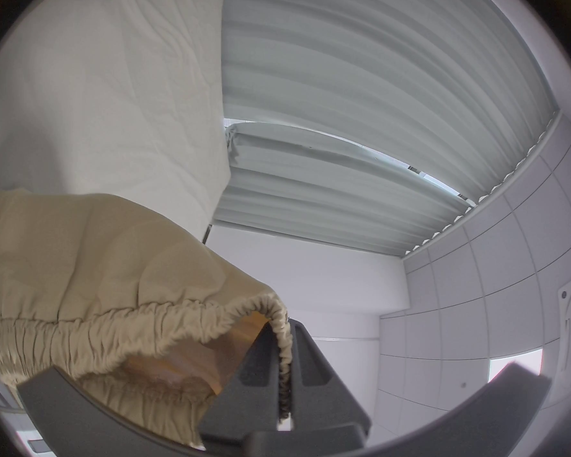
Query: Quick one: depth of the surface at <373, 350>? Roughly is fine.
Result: 2.15 metres.
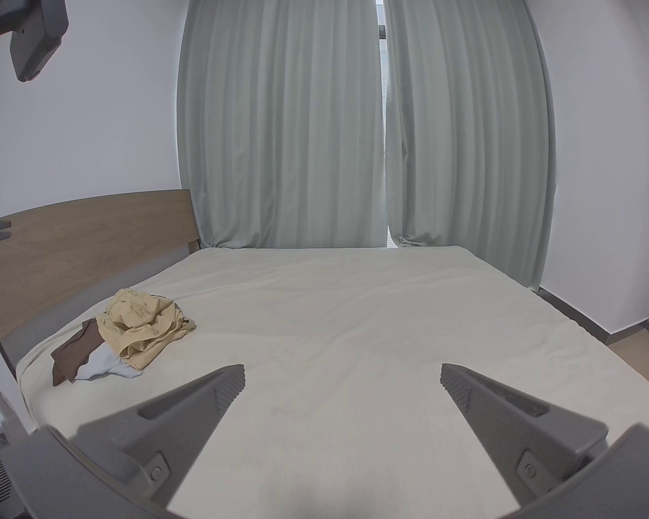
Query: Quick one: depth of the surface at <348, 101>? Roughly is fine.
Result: 1.17 metres.
